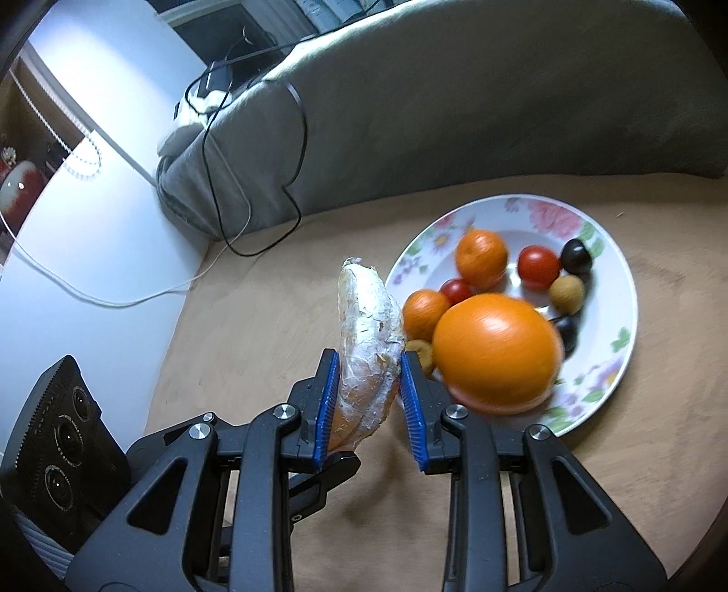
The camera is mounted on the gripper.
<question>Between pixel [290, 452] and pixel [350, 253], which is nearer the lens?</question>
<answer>Pixel [290, 452].</answer>
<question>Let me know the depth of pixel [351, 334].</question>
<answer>Around 11.5 centimeters.</answer>
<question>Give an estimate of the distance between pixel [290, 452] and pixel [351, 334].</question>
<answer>Around 5.8 centimeters.</answer>
